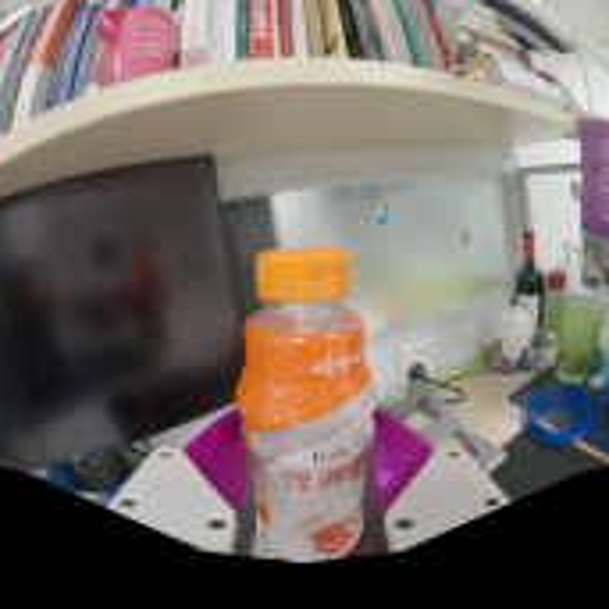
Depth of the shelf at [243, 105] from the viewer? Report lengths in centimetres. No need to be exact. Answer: 20 centimetres
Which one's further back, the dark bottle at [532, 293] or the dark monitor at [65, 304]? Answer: The dark bottle
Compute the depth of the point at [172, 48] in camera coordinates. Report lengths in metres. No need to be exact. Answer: 0.16 metres
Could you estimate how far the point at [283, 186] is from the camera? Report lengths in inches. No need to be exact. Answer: 17 inches
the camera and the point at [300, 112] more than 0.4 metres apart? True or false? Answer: False
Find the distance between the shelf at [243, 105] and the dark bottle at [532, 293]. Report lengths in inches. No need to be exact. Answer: 26 inches
